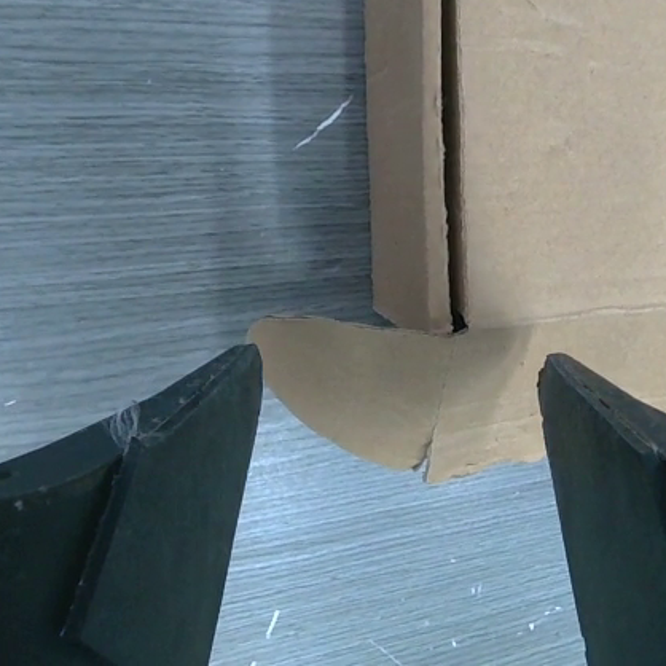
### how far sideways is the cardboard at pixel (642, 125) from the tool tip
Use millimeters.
The off-center distance of the cardboard at pixel (642, 125) from the gripper centerline is 65 mm right.

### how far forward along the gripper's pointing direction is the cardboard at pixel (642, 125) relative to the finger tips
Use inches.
To be level with the cardboard at pixel (642, 125), the gripper must still advance 2 in.

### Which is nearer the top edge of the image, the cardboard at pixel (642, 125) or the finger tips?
The cardboard at pixel (642, 125) is closer to the top edge than the finger tips.

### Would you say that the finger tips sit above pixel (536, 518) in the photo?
Yes.

